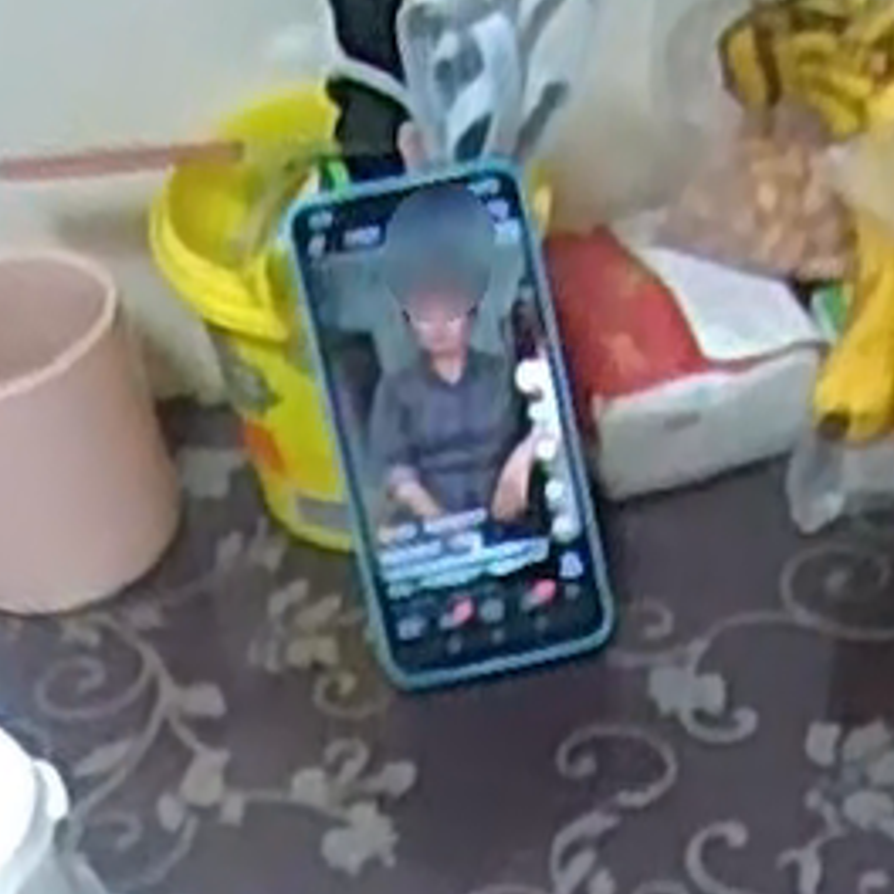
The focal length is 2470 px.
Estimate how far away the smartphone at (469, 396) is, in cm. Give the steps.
Edge pixels: (400, 177), (506, 673)
Actual size across the line of sight ≈ 17.0 cm
Size in the image = √((506 − 400)² + (673 − 177)²) = 507 px
Depth = focal length × actual size ÷ size in the image = 2470 × 17.0 ÷ 507 = 82.8 cm
